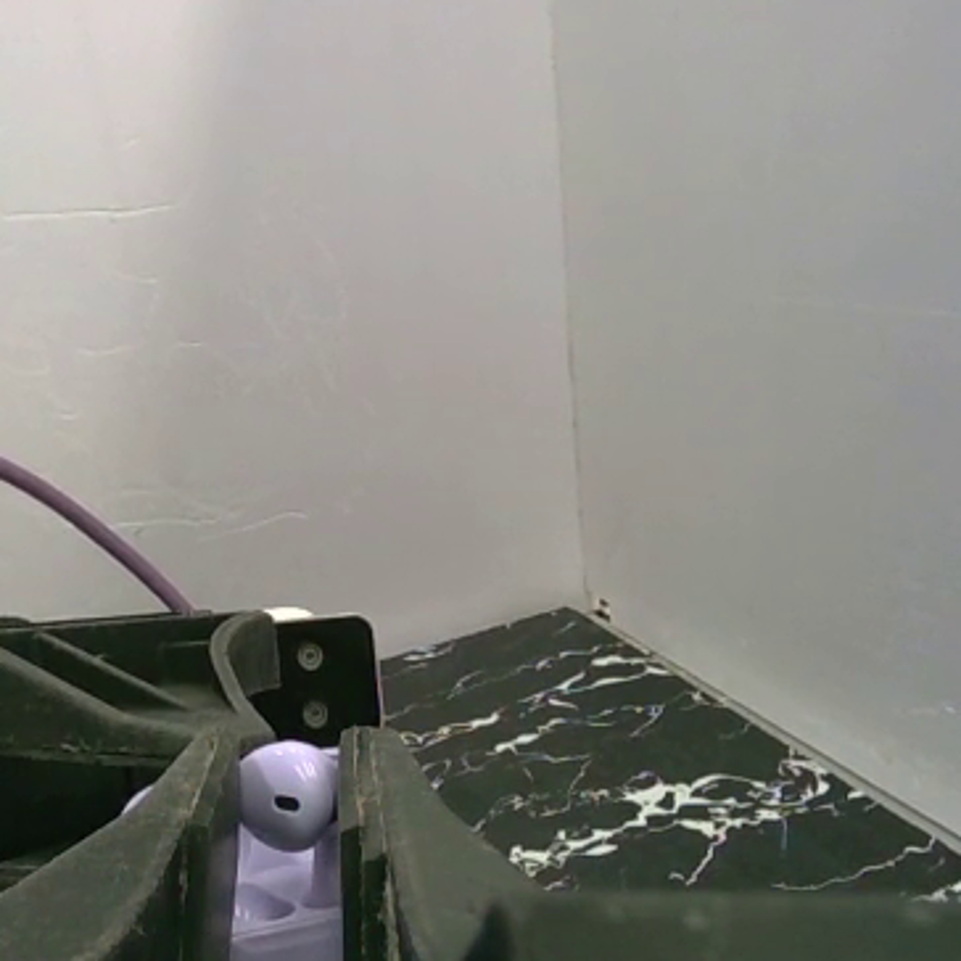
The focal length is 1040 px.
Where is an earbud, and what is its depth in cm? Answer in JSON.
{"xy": [286, 777], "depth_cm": 14.5}
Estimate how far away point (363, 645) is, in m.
0.325
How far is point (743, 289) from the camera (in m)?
0.580
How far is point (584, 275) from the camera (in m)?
0.716
